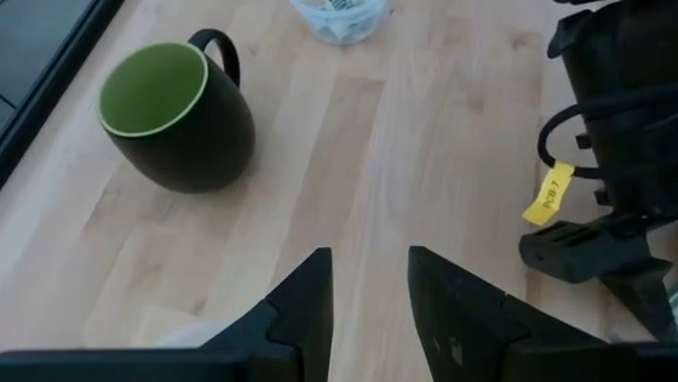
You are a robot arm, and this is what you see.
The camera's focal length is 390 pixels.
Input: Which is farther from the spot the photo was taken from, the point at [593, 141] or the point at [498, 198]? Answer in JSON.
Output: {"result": "point at [498, 198]"}
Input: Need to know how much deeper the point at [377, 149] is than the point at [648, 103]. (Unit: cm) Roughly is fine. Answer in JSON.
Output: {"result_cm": 14}
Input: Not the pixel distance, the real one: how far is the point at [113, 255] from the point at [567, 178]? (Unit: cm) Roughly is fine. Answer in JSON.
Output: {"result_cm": 36}
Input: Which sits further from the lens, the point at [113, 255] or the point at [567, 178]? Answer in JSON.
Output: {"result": "point at [113, 255]"}
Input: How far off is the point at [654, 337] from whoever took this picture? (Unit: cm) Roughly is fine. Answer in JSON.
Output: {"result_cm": 26}
